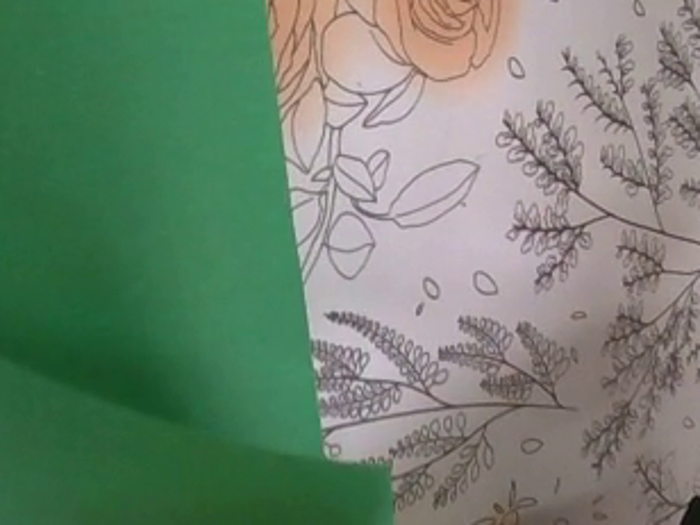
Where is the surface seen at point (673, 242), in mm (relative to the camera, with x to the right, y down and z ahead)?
(72, -5, 193)

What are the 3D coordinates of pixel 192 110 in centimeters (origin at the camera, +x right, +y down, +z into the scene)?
(-1.8, -1.7, 10.7)

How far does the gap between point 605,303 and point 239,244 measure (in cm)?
9.3

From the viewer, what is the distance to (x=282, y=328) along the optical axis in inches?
4.79

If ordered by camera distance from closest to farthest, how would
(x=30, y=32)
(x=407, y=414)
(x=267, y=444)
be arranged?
(x=30, y=32) → (x=267, y=444) → (x=407, y=414)

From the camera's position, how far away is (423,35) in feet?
0.454

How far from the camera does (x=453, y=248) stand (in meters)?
0.148

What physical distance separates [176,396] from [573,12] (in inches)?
3.92

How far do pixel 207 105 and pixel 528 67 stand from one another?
2.69 inches

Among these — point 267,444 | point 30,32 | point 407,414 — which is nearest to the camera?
point 30,32

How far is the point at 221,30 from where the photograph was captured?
0.108m

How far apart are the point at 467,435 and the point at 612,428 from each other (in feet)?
0.155

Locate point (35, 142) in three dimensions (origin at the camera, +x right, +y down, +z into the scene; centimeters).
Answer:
(-3.2, -1.2, 9.6)

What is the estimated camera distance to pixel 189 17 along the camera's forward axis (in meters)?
0.105

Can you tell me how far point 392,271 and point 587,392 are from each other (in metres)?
0.063

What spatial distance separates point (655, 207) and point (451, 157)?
0.063 metres

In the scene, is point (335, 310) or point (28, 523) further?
point (335, 310)

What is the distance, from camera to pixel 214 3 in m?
0.106

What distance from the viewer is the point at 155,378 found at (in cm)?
11.0

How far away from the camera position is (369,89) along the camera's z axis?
13.3 cm

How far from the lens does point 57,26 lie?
0.313ft

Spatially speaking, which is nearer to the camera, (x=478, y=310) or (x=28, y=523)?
(x=28, y=523)

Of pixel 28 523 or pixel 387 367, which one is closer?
pixel 28 523
